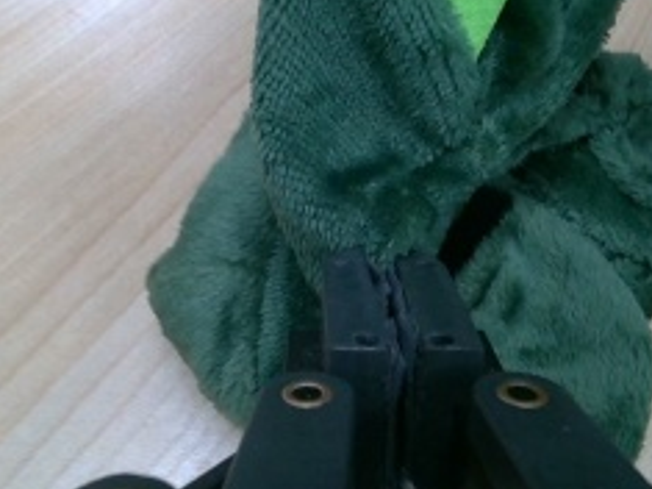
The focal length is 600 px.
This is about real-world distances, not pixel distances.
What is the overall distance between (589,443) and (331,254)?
1.97 inches

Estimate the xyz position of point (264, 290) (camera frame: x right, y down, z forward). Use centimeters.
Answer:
(-1.3, 1.0, 12.8)

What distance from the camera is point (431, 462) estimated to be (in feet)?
0.262

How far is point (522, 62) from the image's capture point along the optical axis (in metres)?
0.115

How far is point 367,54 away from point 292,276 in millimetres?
48

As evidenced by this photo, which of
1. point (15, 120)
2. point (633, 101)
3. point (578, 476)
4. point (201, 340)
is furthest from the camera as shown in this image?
point (15, 120)

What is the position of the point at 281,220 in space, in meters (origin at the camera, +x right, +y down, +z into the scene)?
(-0.008, -0.004, 0.105)

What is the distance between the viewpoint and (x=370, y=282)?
9.4cm

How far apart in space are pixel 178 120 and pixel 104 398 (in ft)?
0.296

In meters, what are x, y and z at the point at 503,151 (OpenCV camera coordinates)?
(0.032, -0.017, 0.111)

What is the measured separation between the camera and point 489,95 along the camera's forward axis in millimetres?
109

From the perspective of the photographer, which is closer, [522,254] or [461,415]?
[461,415]

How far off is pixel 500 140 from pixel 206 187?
73 millimetres

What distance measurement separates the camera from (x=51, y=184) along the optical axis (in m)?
0.181

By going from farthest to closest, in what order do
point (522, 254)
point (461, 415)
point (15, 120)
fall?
1. point (15, 120)
2. point (522, 254)
3. point (461, 415)

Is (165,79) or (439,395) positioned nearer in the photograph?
(439,395)

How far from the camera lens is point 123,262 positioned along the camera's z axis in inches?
6.75

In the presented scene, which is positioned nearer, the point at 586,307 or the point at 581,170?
the point at 586,307

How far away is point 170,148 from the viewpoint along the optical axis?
19.0cm

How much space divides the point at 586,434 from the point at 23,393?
141mm

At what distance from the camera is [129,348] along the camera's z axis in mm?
161

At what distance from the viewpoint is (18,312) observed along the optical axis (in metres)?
0.163
